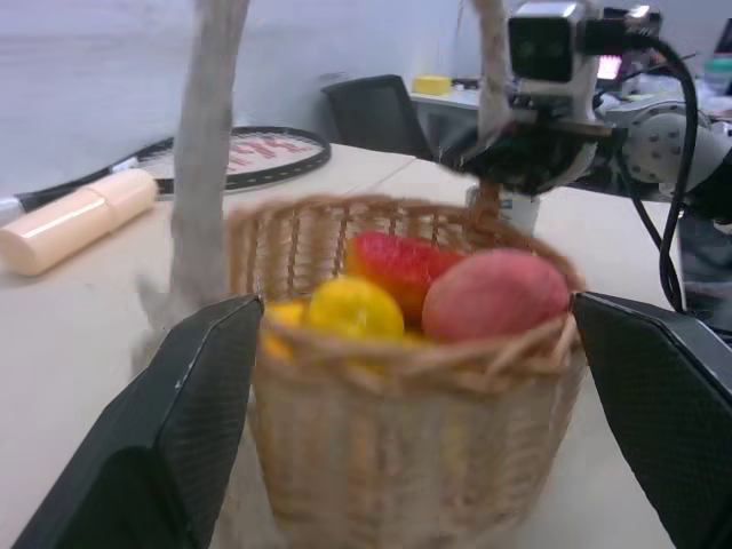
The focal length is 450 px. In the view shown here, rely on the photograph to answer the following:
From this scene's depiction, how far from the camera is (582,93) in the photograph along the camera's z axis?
0.896ft

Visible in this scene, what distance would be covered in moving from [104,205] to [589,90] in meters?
0.49

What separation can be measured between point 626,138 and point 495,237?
144mm

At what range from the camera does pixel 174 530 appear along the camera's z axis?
61 mm

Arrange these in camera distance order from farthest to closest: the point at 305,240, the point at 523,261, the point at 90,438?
the point at 305,240, the point at 523,261, the point at 90,438

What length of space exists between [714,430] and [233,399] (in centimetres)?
7.4

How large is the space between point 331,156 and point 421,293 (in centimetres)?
58.4

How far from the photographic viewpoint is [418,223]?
1.010ft

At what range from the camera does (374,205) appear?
0.997 ft

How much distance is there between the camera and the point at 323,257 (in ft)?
1.01

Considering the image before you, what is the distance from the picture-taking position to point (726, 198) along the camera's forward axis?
1.022 feet

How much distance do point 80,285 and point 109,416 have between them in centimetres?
42.7

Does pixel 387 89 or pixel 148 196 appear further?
pixel 387 89

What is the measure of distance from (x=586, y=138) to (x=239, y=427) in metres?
0.28

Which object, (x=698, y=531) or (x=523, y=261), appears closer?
(x=698, y=531)

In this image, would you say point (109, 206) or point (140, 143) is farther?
point (140, 143)

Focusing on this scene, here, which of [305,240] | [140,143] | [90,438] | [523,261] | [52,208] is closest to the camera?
[90,438]

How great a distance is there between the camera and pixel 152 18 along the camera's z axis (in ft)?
2.33

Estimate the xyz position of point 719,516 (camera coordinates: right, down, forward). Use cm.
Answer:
(5.1, 3.4, 6.4)

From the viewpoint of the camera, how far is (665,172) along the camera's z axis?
12.60 inches

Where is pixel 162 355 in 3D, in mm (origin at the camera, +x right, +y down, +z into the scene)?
(-31, 12, 69)

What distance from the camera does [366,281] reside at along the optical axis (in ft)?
0.83

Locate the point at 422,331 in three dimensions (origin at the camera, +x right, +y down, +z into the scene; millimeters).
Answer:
(31, 29, 243)
